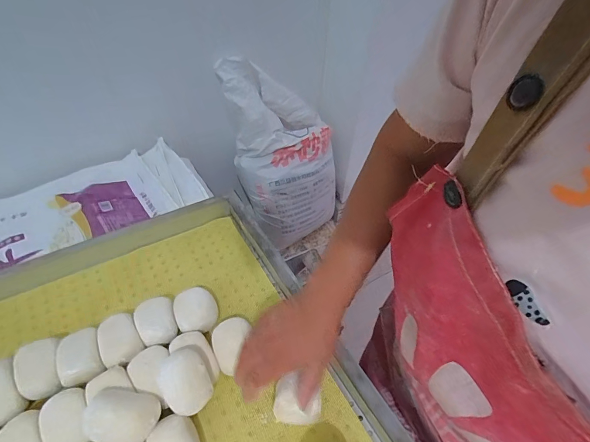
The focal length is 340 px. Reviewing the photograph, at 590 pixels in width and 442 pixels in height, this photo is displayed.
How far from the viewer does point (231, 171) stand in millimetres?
1508

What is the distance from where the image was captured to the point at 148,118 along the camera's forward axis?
3.645ft

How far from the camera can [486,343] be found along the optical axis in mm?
222

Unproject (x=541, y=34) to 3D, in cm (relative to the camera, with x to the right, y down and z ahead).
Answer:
(13.6, -10.3, 18.5)

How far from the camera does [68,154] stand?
113.6cm

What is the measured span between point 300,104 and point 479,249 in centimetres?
123.9

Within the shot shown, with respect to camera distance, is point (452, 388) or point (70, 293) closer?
point (452, 388)

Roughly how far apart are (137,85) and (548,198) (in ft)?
3.342

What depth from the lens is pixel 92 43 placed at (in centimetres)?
72.3

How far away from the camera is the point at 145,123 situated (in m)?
1.129

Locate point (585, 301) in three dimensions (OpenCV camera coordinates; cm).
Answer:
(15.3, 4.2, 17.3)

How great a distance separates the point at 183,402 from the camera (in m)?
0.404

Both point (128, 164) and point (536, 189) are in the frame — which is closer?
point (536, 189)

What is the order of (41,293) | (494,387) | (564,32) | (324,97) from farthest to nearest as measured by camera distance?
(324,97) → (41,293) → (494,387) → (564,32)

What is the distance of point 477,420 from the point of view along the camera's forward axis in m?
0.252

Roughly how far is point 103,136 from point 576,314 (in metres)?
1.258

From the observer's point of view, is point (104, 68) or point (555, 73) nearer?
point (555, 73)

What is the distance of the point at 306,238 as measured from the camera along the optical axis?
1.598 m

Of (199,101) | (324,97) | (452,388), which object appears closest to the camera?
(452,388)

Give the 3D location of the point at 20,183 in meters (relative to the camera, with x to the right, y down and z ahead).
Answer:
(-0.922, -0.127, 1.155)

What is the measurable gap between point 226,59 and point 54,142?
603 mm

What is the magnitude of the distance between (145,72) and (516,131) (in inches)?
36.61

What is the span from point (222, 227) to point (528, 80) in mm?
565
